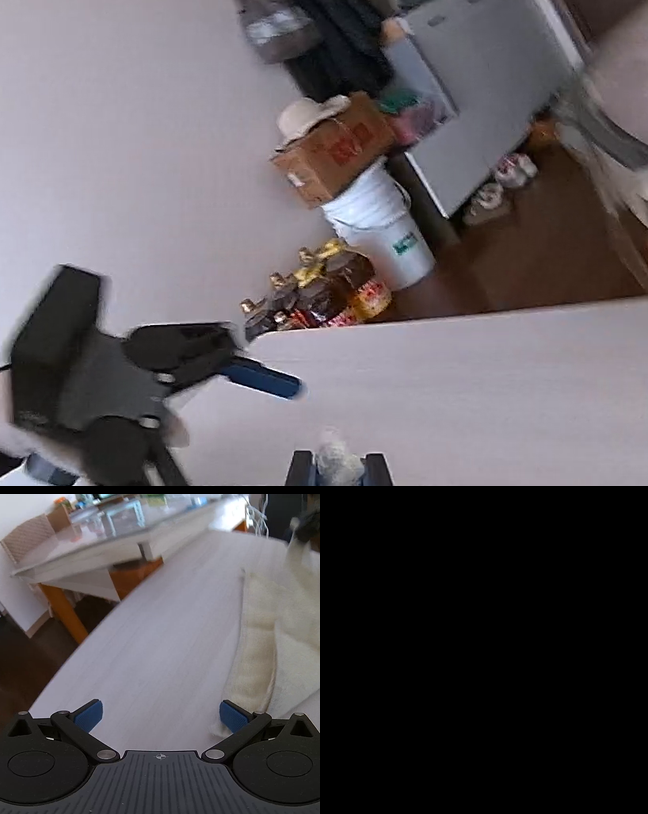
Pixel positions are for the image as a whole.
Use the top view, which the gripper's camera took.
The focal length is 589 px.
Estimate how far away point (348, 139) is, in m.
2.123
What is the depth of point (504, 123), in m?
2.576
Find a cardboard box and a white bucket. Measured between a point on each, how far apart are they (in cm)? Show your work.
Cardboard box: pixel (332, 159), depth ≈ 208.5 cm
White bucket: pixel (382, 226), depth ≈ 221.7 cm
Gap across the image ≈ 29.9 cm
Depth gap = 221.7 - 208.5 = 13.2 cm
Distance = √(gap across the image² + depth gap²) = √(29.9² + 13.2²) = 32.7 cm
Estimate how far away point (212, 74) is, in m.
2.129
